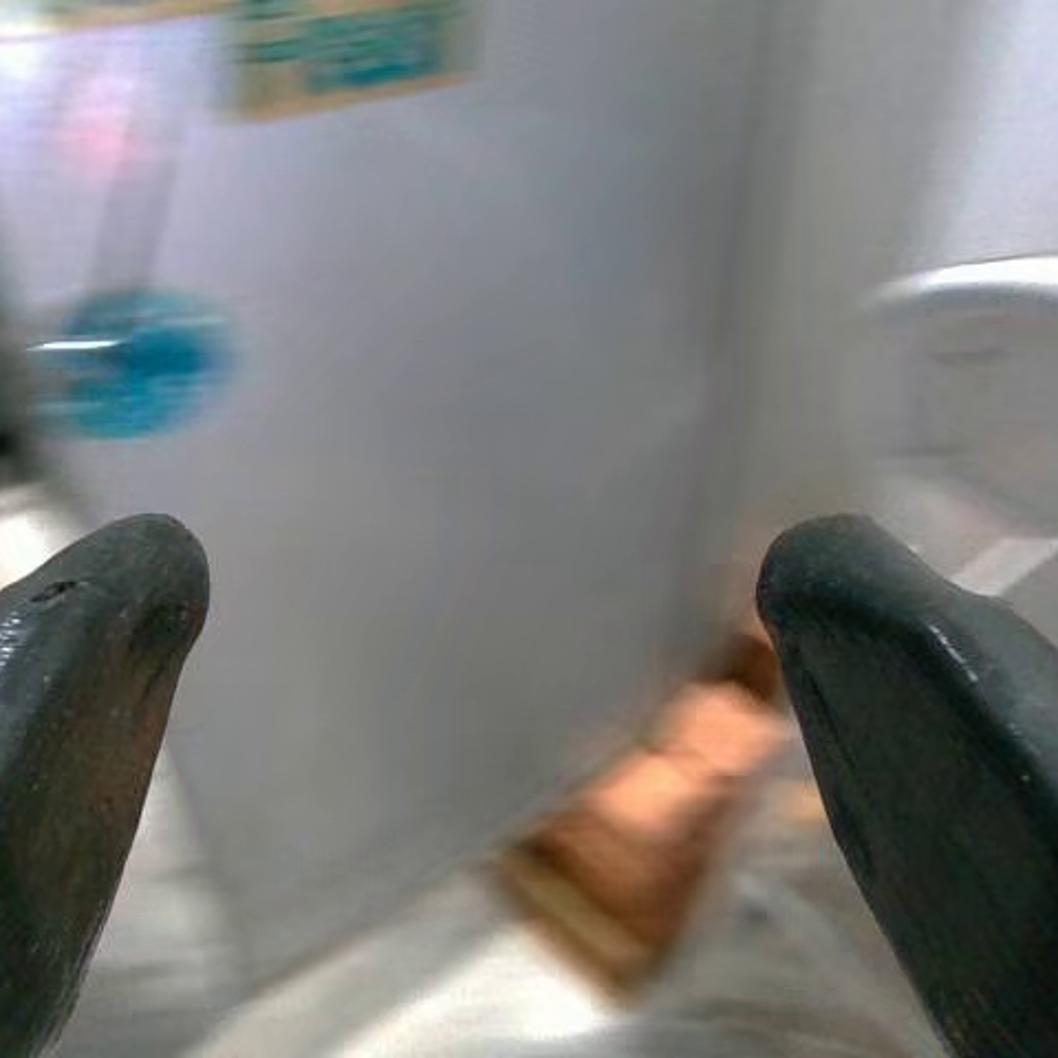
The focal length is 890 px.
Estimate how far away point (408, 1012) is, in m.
0.857
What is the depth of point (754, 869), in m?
0.862
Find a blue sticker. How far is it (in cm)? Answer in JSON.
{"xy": [142, 362], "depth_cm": 38.3}
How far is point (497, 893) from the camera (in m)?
0.924
